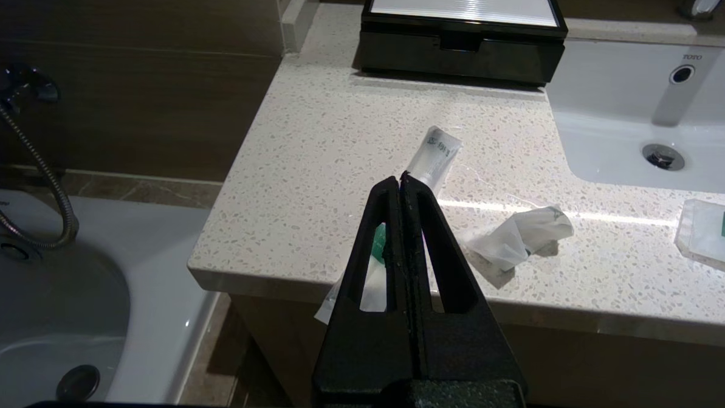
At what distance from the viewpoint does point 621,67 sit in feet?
1.86

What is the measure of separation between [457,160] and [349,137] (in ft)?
0.35

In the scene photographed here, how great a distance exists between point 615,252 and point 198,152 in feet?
1.94

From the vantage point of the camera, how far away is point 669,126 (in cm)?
61.6

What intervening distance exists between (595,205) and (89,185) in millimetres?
780

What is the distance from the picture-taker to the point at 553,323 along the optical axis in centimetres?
28.8

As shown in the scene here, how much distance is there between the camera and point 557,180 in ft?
1.16

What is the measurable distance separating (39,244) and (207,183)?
26.9 centimetres

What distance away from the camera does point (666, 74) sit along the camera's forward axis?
22.31 inches

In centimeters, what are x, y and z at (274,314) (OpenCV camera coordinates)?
(-7.9, 10.0, 35.7)

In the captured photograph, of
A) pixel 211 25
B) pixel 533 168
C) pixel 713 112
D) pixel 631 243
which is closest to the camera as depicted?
pixel 631 243

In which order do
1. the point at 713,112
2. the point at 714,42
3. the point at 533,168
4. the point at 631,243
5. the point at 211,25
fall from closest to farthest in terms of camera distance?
the point at 631,243, the point at 533,168, the point at 211,25, the point at 714,42, the point at 713,112

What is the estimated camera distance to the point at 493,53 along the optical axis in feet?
1.36

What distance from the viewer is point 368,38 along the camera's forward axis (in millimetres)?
422

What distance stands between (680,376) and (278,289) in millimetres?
369

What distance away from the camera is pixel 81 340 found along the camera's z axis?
2.874ft

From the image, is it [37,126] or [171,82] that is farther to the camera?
[37,126]

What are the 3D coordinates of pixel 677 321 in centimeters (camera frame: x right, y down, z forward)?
(22.0, 8.2, 26.9)

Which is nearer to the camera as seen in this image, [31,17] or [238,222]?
[238,222]

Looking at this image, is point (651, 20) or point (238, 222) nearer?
point (238, 222)

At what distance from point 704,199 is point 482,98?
0.22m

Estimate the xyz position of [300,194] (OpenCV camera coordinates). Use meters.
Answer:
(-0.054, -0.008, 0.343)

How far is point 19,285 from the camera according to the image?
0.75 meters
